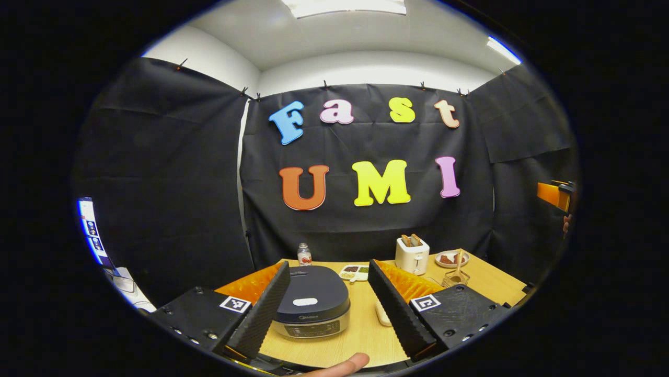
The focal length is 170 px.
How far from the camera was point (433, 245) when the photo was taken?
90.4 cm

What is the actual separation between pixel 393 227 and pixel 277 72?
2.064 m

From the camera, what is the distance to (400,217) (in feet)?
3.137

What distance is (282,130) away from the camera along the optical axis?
1.064 metres

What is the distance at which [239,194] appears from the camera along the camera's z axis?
1018mm

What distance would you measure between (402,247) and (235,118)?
4.578ft

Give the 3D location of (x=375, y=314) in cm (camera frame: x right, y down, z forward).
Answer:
(13.5, 45.7, 38.5)

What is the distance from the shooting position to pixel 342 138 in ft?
3.394

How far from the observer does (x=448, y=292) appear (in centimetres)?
6.1

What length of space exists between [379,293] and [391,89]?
4.526ft

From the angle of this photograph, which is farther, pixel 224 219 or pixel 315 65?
pixel 315 65

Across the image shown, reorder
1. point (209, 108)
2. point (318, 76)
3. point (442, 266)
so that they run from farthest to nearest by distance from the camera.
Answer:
point (318, 76) > point (209, 108) > point (442, 266)

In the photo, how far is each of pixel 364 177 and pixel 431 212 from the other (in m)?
0.512

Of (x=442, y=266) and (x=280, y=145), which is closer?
(x=442, y=266)

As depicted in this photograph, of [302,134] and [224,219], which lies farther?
[302,134]

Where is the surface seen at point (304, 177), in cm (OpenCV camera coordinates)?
(-18.3, -9.6, 103.3)

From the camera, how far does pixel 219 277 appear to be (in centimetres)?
72.5

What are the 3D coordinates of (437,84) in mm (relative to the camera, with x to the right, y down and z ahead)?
(942, -1094, 982)

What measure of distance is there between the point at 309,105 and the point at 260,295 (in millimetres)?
1259

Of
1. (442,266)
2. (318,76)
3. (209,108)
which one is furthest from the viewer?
(318,76)

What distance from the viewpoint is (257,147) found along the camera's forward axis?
105.4 cm

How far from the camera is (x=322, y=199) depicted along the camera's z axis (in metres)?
1.012

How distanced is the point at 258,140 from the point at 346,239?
974mm
